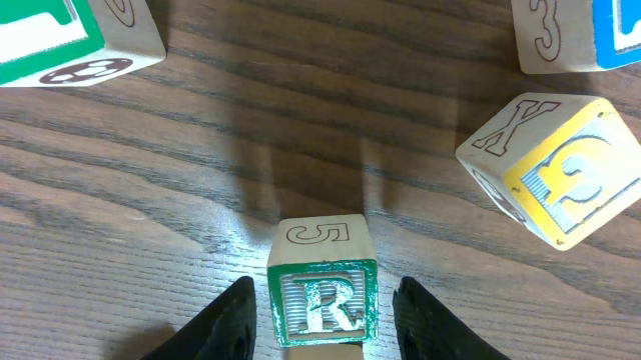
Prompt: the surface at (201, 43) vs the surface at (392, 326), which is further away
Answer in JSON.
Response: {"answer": "surface at (392, 326)"}

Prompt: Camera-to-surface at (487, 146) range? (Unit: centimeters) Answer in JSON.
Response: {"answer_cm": 9.4}

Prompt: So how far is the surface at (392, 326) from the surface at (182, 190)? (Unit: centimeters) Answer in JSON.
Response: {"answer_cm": 9.5}

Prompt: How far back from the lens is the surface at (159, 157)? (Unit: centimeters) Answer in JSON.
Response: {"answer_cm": 10.8}

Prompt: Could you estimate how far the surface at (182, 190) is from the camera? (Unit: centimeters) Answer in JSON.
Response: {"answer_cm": 11.2}

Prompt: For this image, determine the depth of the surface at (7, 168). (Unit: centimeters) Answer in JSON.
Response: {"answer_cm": 10.9}

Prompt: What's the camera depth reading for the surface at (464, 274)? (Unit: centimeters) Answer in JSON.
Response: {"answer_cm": 12.3}

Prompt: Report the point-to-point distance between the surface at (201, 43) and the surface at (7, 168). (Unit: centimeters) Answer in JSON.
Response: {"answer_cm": 8.0}

